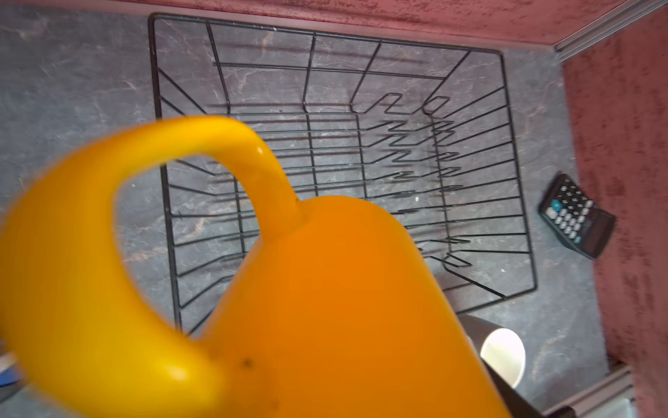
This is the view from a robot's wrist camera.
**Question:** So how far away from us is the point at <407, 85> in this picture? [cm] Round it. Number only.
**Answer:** 43

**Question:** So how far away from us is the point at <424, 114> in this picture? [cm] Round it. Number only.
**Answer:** 44

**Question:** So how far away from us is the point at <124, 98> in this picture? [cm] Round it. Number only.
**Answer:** 30

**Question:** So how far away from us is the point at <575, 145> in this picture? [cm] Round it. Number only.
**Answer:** 60

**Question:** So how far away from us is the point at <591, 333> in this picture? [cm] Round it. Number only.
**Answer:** 53

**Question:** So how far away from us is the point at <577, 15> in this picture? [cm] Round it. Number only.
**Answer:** 49

